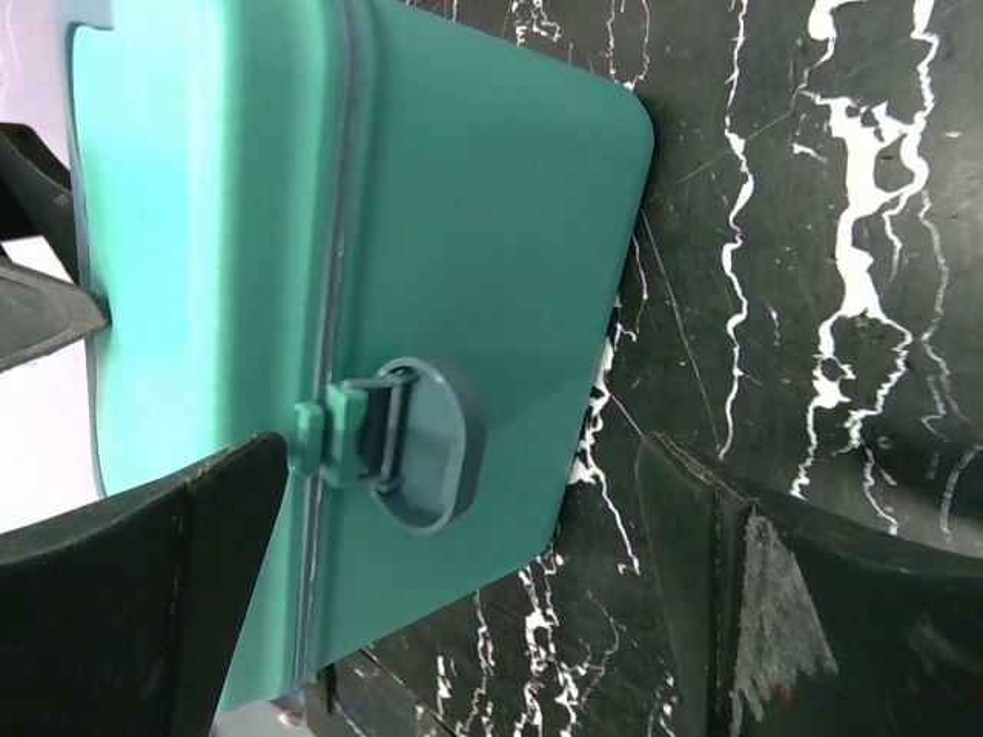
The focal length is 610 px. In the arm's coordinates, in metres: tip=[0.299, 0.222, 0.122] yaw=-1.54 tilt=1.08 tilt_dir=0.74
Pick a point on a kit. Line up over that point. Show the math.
Kit: pixel (461, 200)
Spot straight below the gripper: (473, 439)
Offset right in the image ≈ -0.016 m
Offset up in the image ≈ 0.061 m
Image right, in the arm's axes = (cos(yaw), sin(yaw)) = (cos(-1.54), sin(-1.54)) = (0.031, -1.000)
Image up, in the arm's axes = (-sin(yaw), cos(yaw)) = (1.000, 0.031)
Move = offset right * image right + offset up * image up = -0.016 * (0.031, -1.000) + 0.061 * (1.000, 0.031) = (0.061, 0.018) m
New position = tip + move = (0.299, 0.222) + (0.061, 0.018) = (0.360, 0.240) m
Distance to move = sqrt(0.061^2 + 0.018^2) = 0.064 m
Lined up already (within 0.02 m)? 0.064 >= 0.02, so no
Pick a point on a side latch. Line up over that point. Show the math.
Side latch: pixel (384, 438)
Spot straight below the gripper: (473, 439)
Offset right in the image ≈ -0.026 m
Offset up in the image ≈ -0.003 m
Image right, in the arm's axes = (cos(yaw), sin(yaw)) = (cos(-1.54), sin(-1.54)) = (0.031, -1.000)
Image up, in the arm's axes = (-sin(yaw), cos(yaw)) = (1.000, 0.031)
Move = offset right * image right + offset up * image up = -0.026 * (0.031, -1.000) + (-0.003) * (1.000, 0.031) = (-0.004, 0.026) m
New position = tip + move = (0.299, 0.222) + (-0.004, 0.026) = (0.295, 0.248) m
Distance to move = sqrt((-0.004)^2 + 0.026^2) = 0.026 m
Lined up already (within 0.02 m)? 0.026 >= 0.02, so no
